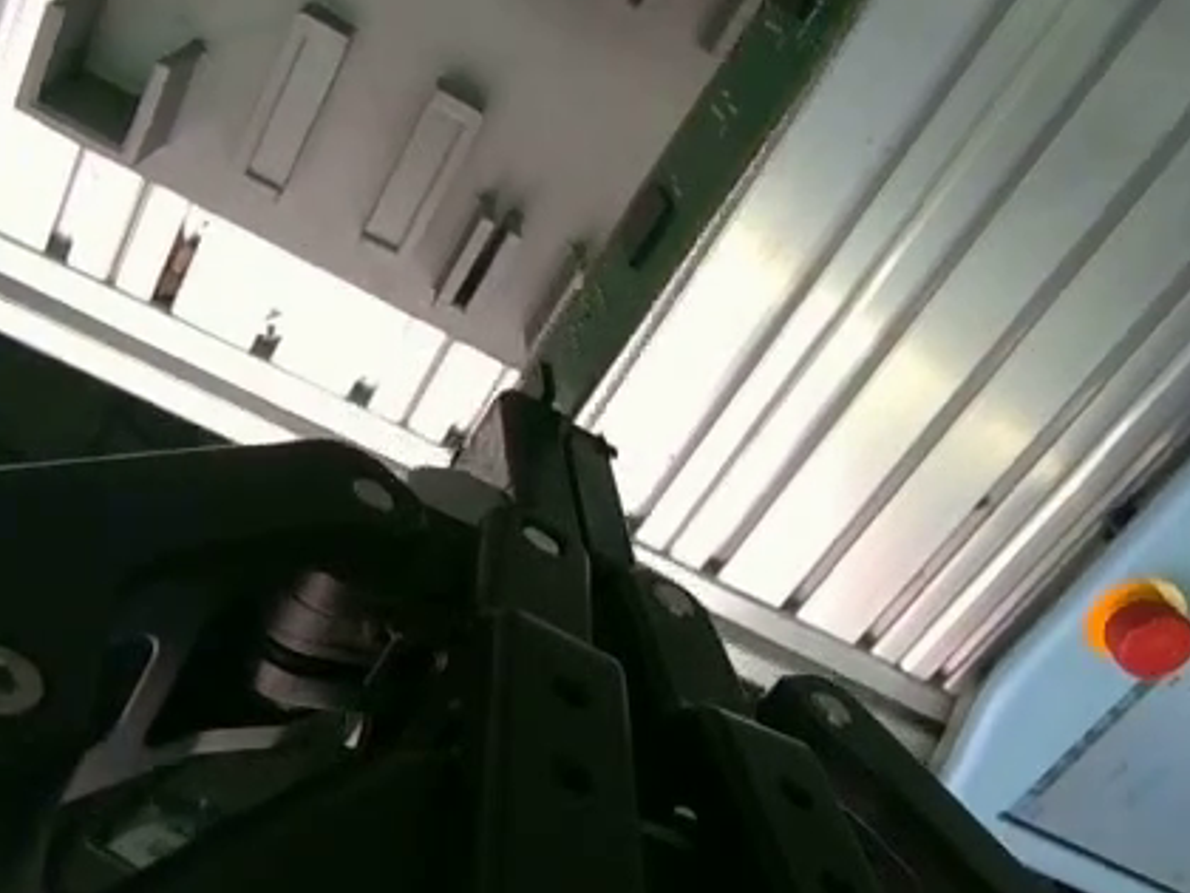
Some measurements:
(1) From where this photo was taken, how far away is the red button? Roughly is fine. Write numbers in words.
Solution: four hundred eleven millimetres
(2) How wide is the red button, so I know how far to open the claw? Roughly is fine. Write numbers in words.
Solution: thirty millimetres
